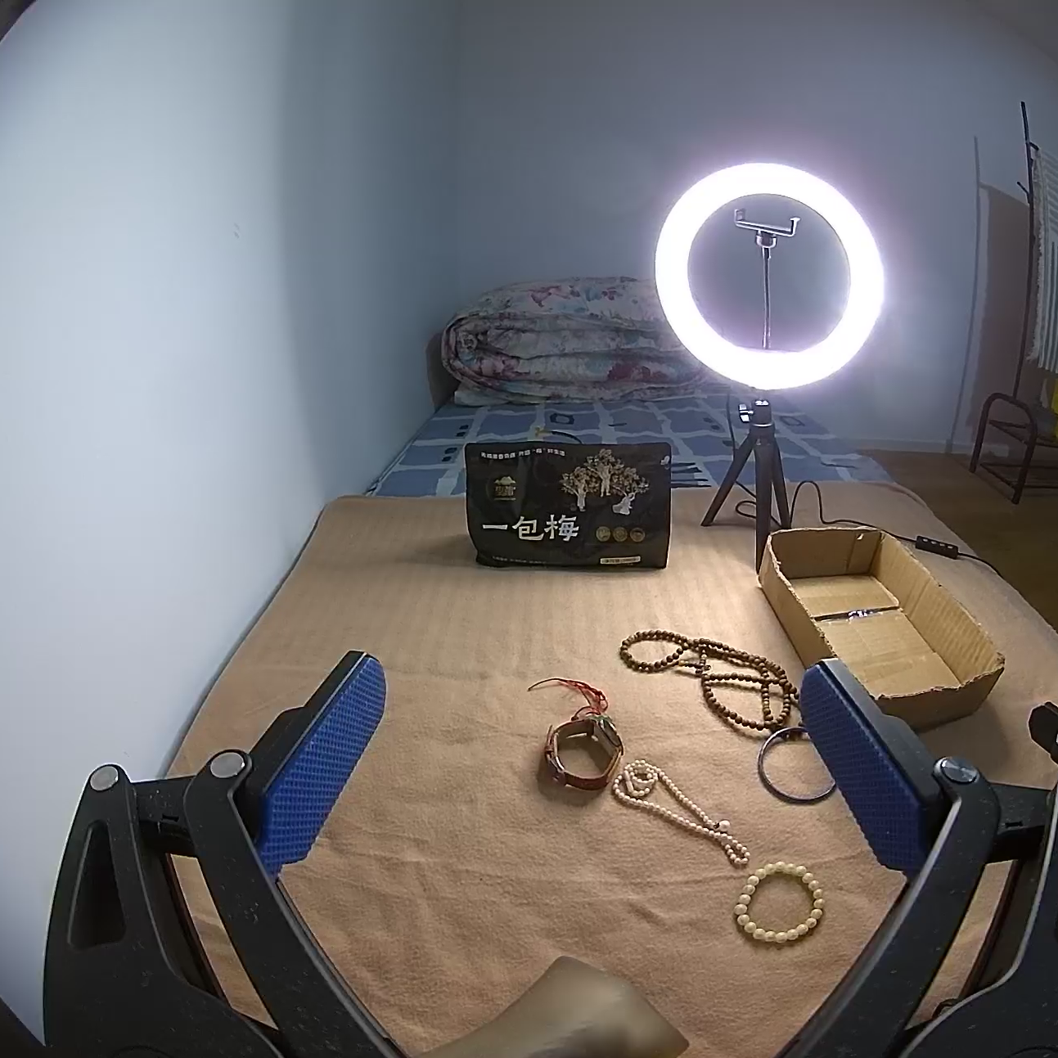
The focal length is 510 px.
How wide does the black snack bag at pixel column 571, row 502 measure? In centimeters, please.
14 centimeters
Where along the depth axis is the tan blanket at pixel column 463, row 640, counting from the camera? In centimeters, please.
48 centimeters
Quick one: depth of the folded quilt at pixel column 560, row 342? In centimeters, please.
126 centimeters
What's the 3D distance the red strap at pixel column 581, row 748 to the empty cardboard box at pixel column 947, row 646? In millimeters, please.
376 millimeters
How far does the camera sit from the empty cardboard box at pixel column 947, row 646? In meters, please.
0.40 meters
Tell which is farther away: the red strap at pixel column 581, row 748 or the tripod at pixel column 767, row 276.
The tripod
